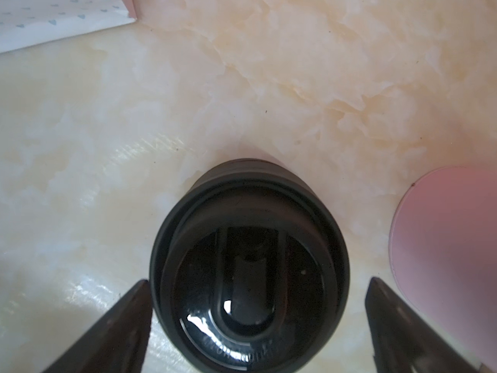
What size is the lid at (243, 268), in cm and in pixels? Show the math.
Real size ≈ 8.5 cm
Edge pixels: (178, 203), (321, 346)
Size in the image = √((321 − 178)² + (346 − 203)²) = 202 px
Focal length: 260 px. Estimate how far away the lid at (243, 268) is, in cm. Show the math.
Depth = focal length × real size ÷ size in the image = 260 × 8.5 ÷ 202 = 10.9 cm
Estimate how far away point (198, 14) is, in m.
0.163
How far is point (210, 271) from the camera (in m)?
0.106
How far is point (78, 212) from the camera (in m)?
0.152
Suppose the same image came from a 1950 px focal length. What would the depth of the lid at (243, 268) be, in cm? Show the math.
Depth = focal length × real size ÷ size in the image = 1950 × 8.5 ÷ 202 = 82.1 cm
